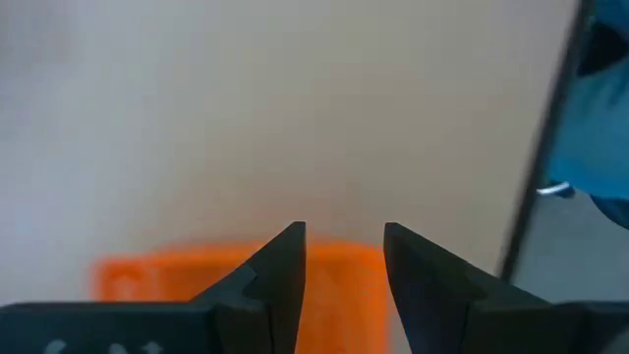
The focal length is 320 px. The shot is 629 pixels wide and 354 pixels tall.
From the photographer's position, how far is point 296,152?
0.246m

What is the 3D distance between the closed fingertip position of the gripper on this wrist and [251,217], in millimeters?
148

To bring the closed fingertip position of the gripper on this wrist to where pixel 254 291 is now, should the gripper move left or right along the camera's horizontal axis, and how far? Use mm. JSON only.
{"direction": "left", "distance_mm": 22}

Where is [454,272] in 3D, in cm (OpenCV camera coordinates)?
(3.0, 2.0, 6.9)

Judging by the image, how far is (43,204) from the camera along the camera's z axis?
0.709 feet

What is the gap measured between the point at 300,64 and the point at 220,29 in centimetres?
6.2

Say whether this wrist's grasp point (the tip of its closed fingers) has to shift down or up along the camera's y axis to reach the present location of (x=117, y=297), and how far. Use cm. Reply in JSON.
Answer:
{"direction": "down", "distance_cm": 6.7}

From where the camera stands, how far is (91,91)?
215 millimetres

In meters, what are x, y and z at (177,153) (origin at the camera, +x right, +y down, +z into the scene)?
(-0.101, -0.019, 0.230)

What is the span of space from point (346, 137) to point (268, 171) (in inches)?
2.62

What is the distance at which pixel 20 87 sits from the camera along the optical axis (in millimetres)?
207

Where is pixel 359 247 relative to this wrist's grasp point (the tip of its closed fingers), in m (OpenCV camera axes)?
(0.025, 0.037, 0.154)

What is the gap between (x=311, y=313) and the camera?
0.258m

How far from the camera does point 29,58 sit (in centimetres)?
20.7

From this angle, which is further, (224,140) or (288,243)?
(224,140)

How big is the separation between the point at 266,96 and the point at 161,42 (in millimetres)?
81

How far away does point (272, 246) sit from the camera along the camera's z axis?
0.275ft

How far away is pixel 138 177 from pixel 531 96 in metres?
0.332

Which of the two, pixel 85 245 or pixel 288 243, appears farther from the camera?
pixel 85 245

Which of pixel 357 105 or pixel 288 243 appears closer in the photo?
pixel 288 243

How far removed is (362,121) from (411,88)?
50mm

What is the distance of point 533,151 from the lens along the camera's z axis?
0.941 feet

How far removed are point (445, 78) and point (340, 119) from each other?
97 millimetres

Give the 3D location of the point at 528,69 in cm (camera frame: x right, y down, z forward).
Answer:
(18.6, -9.8, 27.8)

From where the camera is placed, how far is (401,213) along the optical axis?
268mm
